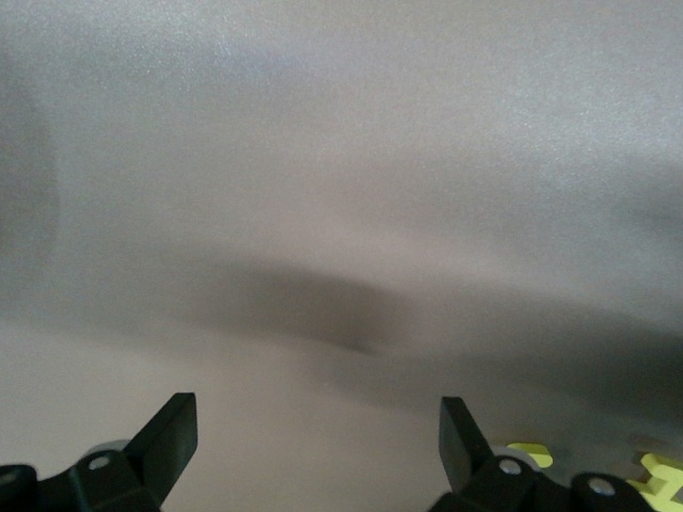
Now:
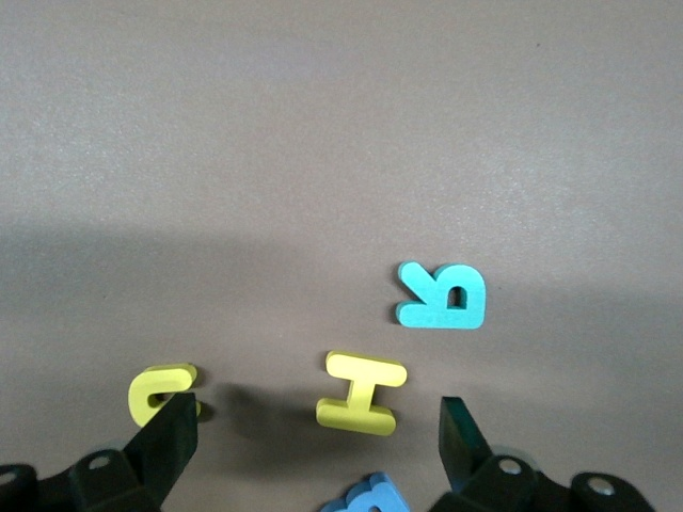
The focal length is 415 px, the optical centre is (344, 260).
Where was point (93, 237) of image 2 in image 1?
[505, 360]
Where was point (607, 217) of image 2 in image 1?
out of view
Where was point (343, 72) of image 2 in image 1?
out of view
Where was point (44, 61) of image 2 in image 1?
[511, 233]
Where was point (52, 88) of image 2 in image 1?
[511, 254]
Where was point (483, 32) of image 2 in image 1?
out of view
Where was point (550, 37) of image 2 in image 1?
out of view
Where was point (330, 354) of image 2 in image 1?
[650, 458]
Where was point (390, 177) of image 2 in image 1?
out of view
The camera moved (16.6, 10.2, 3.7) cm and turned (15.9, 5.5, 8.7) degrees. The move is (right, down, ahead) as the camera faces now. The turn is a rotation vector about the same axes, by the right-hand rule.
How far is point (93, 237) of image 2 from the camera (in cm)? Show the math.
Same point in image 1: (505, 360)
Lens distortion: small
With the camera's turn undone = (505, 360) rotated by (-15.9, -5.5, -8.7) degrees = (498, 462)
Shift in x = 498 - 93 = 405 px
Pixels from centre = 498 - 344 = 154 px
Depth = (focal length * move right - pixels from centre * move ahead) / shift = (415 * 16.6 - 154 * 3.7) / 405 = (6889 - 569.8) / 405 = 6319.2 / 405 = 15.6 cm
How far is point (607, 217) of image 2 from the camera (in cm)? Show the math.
Same point in image 1: out of view, so can't triangulate
Estimated depth ≈ 17.0 cm
